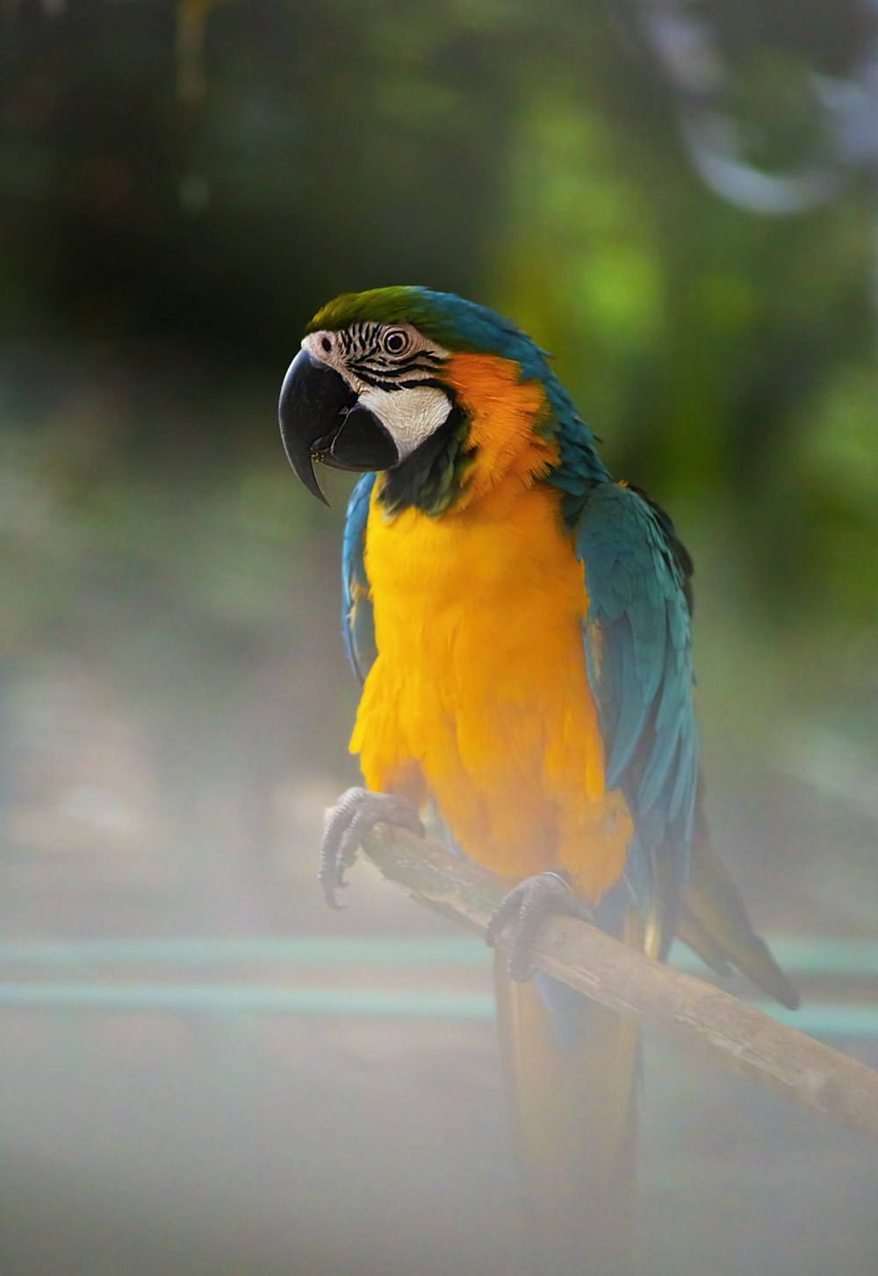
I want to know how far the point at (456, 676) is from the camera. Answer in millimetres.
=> It's roughly 850 millimetres from the lens.
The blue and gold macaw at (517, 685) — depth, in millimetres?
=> Its depth is about 846 millimetres.
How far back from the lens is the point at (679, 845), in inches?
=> Looks like 34.9 inches.
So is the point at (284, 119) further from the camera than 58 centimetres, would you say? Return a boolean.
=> true
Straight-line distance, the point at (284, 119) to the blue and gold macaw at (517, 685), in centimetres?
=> They're about 44.8 centimetres apart.
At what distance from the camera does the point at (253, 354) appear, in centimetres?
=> 100.9 centimetres, roughly.
